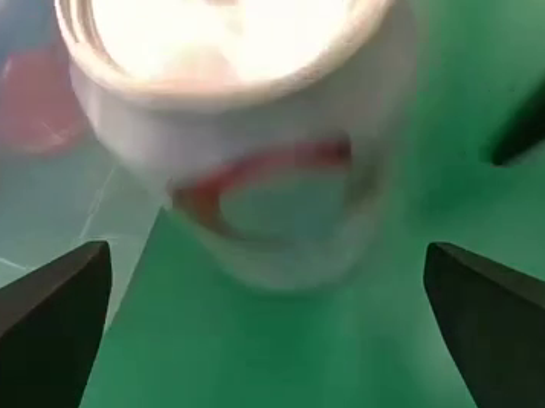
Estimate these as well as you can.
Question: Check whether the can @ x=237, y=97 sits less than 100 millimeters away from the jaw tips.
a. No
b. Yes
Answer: b. Yes

